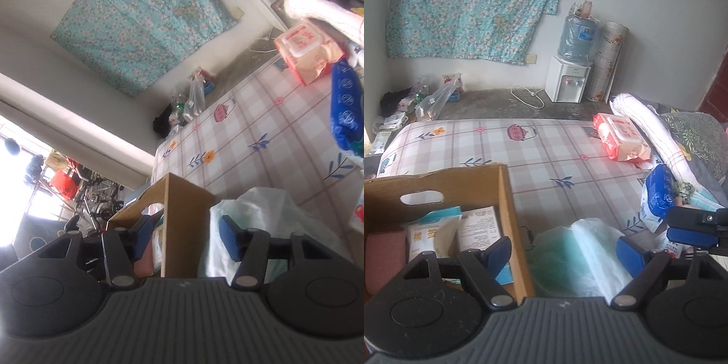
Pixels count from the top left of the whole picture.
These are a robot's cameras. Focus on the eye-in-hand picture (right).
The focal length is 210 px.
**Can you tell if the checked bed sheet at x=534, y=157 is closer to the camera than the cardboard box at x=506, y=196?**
no

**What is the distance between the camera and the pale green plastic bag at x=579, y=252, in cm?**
24.0 centimetres

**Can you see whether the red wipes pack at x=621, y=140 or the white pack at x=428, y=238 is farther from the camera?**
the red wipes pack

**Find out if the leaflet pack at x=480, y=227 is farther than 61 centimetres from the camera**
no

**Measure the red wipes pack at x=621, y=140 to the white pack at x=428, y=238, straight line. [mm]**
464 millimetres

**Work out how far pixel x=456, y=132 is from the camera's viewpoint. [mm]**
502 millimetres

